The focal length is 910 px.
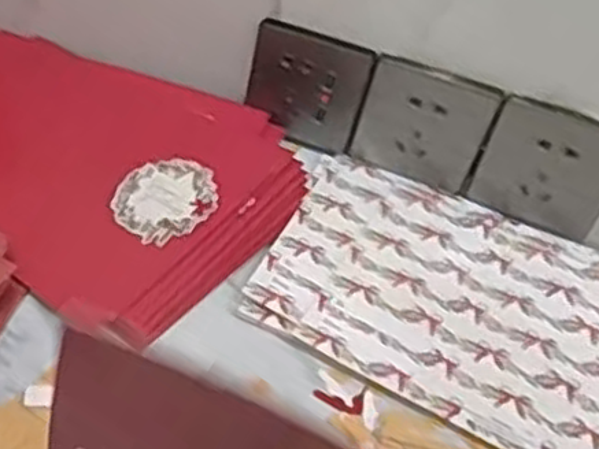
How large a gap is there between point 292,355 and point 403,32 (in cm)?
22.8

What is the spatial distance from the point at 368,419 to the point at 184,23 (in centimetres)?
32.1

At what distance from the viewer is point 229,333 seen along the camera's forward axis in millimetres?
566

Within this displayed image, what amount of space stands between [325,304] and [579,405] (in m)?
0.156

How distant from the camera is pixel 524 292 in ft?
2.077

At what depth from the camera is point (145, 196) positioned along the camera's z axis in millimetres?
599

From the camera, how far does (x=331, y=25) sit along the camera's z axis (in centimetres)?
64.3

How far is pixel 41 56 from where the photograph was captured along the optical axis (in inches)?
28.43

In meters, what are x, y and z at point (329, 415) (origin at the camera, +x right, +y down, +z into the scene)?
(0.015, 0.113, 0.543)

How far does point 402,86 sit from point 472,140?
6.0 cm

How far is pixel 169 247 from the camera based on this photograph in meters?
0.576

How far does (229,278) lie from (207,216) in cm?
4.3

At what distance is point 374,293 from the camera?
1.991ft

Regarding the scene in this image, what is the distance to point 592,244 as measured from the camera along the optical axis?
2.210 ft

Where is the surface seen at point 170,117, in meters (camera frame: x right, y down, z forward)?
(-0.098, -0.080, 0.675)

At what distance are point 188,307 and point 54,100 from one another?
0.729 ft

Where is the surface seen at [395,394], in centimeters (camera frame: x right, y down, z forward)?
(5.3, 10.1, 55.6)

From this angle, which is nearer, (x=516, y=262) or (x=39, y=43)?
(x=516, y=262)

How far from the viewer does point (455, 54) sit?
2.059 feet
